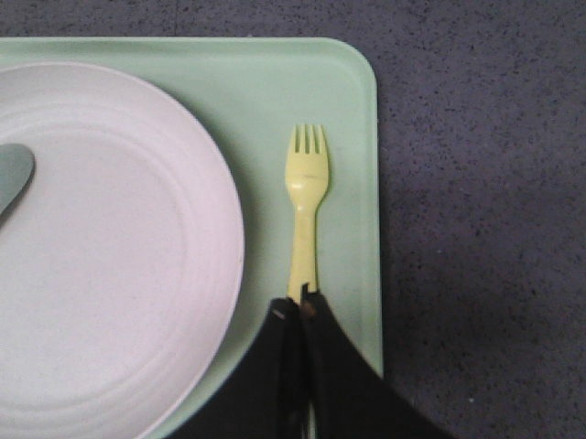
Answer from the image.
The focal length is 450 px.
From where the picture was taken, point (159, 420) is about 0.208 m away.
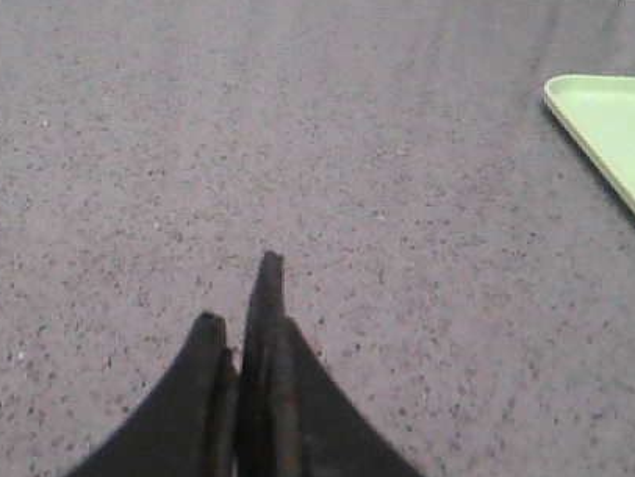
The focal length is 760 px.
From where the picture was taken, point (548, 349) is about 0.331 m away.
